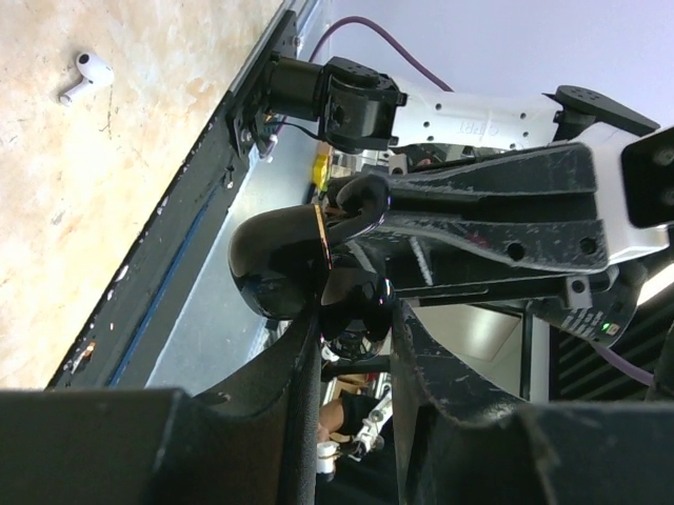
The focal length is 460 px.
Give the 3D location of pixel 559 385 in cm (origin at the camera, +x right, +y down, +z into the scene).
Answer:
(208.0, 124.4, 412.8)

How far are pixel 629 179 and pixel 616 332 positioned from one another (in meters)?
0.102

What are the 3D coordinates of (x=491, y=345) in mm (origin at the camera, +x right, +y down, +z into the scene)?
(1573, 949, 4553)

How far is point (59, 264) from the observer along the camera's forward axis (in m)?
0.264

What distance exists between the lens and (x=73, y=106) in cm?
24.4

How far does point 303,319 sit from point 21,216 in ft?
0.597

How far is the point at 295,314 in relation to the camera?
0.143 metres

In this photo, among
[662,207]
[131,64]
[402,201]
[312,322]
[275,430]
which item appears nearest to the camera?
[275,430]

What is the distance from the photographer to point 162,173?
14.03 inches

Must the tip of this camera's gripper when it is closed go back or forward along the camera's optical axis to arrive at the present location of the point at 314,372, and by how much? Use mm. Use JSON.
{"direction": "back", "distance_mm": 40}

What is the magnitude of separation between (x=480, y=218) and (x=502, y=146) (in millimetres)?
364

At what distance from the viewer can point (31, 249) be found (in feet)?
0.790

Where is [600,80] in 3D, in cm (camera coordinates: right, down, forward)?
(43.6, -28.4, 72.6)

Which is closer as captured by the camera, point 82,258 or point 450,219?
point 450,219

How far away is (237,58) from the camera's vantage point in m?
0.437

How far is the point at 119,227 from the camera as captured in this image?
316mm

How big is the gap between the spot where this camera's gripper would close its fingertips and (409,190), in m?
0.050

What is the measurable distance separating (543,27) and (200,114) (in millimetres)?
577

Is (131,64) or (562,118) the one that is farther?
(562,118)

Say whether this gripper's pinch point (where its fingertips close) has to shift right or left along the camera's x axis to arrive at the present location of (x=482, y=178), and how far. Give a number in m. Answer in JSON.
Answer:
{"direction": "right", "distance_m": 0.053}

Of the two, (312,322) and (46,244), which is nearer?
(312,322)

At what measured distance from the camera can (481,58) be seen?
753mm

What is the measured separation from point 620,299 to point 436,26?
24.53 inches

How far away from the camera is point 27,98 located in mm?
214

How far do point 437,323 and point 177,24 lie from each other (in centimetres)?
454.1

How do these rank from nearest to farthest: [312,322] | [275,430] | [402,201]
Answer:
[275,430] → [312,322] → [402,201]

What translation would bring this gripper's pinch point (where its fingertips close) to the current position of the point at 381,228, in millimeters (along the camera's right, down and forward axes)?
(9, -28, 12)
